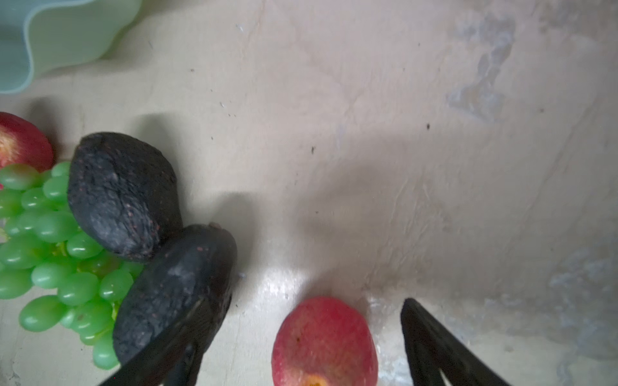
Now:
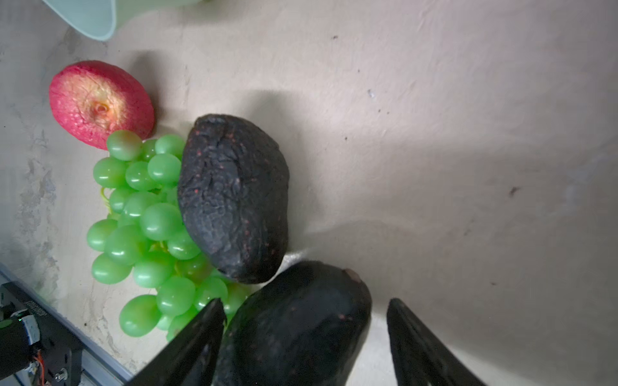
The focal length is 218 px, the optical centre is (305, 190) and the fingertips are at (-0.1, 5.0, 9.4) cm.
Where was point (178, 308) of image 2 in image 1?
[80, 297]
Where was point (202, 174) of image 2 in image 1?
[85, 175]
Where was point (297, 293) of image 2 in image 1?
[171, 245]
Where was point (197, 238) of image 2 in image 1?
[88, 228]
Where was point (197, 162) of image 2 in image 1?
[79, 168]
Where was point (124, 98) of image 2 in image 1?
[15, 137]
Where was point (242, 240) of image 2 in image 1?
[127, 221]
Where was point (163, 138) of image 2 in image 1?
[59, 165]
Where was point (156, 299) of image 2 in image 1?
[58, 295]
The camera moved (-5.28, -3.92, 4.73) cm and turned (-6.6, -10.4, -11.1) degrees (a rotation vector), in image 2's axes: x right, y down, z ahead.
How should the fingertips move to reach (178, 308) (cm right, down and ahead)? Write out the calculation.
In image 1: (80, 297)
Lens distortion: small
Corrected for the turn = (80, 297) rotated by (6.6, 10.4, 11.1) degrees = (144, 221)
Disparity in y = 221 - 308 = -87 px
Pixels from centre = 221 - 190 = 31 px
Depth = (focal length * move down - pixels from centre * move ahead) / disparity = (218 * (-3.92) - 31 * 4.73) / (-87) = (-854.56 - 146.63) / (-87) = -1001.19 / (-87) = 11.5 cm
Right of the camera ~ -6.7 cm
Down from the camera ~ 5.9 cm
From the fingertips = (right, down, depth) - fingertips = (-6.7, 5.9, 11.5) - (-0.1, 5.0, 9.4) = (-6.6, 0.9, 2.1) cm
Between the fingers? no
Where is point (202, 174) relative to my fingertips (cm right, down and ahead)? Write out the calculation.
In image 1: (85, 175)
Lens distortion: small
Corrected for the turn = (85, 175) rotated by (6.6, 10.4, 11.1) degrees = (157, 120)
Disparity in y = 120 - 174 = -54 px
Pixels from centre = 120 - 190 = -70 px
Depth = (focal length * move down - pixels from centre * move ahead) / disparity = (218 * (-3.92) - (-70) * 4.73) / (-54) = (-854.56 - (-331.1)) / (-54) = -523.46 / (-54) = 9.7 cm
Right of the camera = (x - centre x) * depth / focal length = (202 - 305) * 9.7 / 218 = -4.6 cm
Down from the camera = (y - centre y) * depth / focal length = (174 - 190) * 9.7 / 218 = -0.7 cm
From the fingertips = (right, down, depth) - fingertips = (-4.6, -0.7, 9.7) - (-0.1, 5.0, 9.4) = (-4.5, -5.7, 0.3) cm
Between the fingers? no
